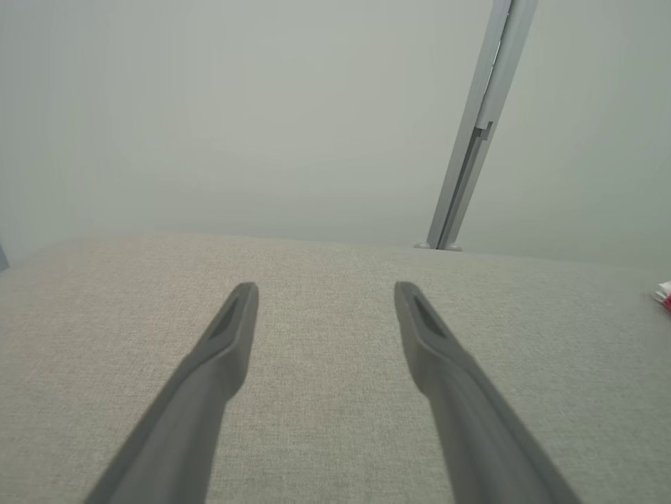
the spot at pixel <62, 373> depth value (cm): 22.0
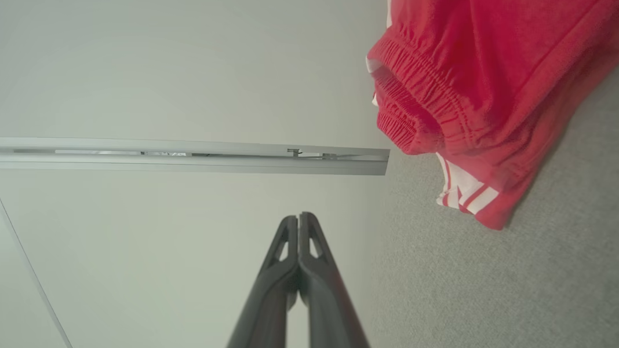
the garment at pixel <481, 74> depth value (cm): 18.2
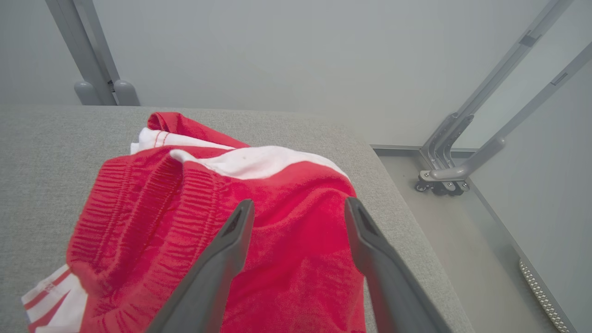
the spot at pixel <386, 75> depth value (cm): 55.8
